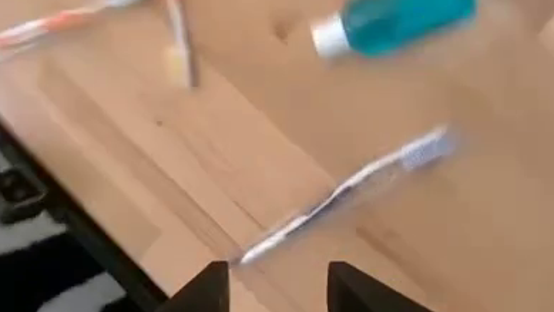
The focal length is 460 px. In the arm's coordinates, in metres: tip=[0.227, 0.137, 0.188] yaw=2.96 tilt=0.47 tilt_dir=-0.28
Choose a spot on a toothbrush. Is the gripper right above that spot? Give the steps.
Toothbrush: pixel (433, 147)
Where the gripper would land: (409, 141)
Offset right in the image ≈ 0.015 m
Offset up in the image ≈ -0.002 m
Image right, in the arm's axes = (cos(yaw), sin(yaw)) = (cos(2.96), sin(2.96)) = (-0.984, 0.181)
Image up, in the arm's axes = (-sin(yaw), cos(yaw)) = (-0.181, -0.984)
Move = offset right × image right + offset up × image up = 0.015 × (-0.984, 0.181) + (-0.002) × (-0.181, -0.984) = (-0.014, 0.005) m
Goal = tip + move = (0.227, 0.137) + (-0.014, 0.005) = (0.213, 0.142) m
Length of the move = √((-0.014)² + 0.005²) = 0.015 m
Lined up (within 0.02 m)? 0.015 < 0.02, so yes
